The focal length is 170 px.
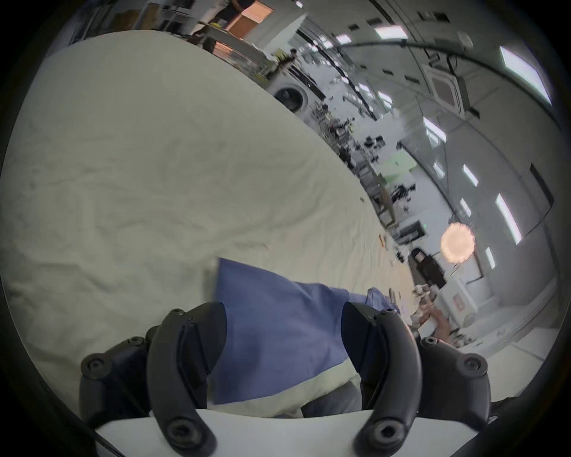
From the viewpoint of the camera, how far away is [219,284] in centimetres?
14.8

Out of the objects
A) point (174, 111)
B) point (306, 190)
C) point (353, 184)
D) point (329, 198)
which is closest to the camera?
point (174, 111)

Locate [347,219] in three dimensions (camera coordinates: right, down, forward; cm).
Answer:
(20.4, -3.0, 53.5)

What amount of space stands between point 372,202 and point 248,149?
9.235 feet

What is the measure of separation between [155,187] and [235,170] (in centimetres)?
13.1

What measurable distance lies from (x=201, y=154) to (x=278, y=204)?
0.496 ft

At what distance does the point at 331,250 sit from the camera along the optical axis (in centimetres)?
35.9

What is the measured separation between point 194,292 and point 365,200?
1.13m

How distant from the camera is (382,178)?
475.3cm

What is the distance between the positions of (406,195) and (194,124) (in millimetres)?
5066

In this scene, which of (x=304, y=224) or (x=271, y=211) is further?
(x=304, y=224)

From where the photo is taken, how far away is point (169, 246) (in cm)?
13.3

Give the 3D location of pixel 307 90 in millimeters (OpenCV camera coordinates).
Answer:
(251, -1599, 1515)

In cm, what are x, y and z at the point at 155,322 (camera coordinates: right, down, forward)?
(-10.3, 7.5, 9.4)

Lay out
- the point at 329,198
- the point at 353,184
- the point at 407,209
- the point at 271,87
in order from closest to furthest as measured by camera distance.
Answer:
the point at 329,198, the point at 353,184, the point at 271,87, the point at 407,209

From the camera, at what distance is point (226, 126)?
287 millimetres

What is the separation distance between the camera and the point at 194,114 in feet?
0.77

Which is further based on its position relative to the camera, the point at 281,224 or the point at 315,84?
the point at 315,84

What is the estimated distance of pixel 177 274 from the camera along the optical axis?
5.05 inches

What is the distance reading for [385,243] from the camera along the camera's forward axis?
943mm

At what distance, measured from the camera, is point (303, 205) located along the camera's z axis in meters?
0.35

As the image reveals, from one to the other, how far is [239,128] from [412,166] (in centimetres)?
596.2

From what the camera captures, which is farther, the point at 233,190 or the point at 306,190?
the point at 306,190
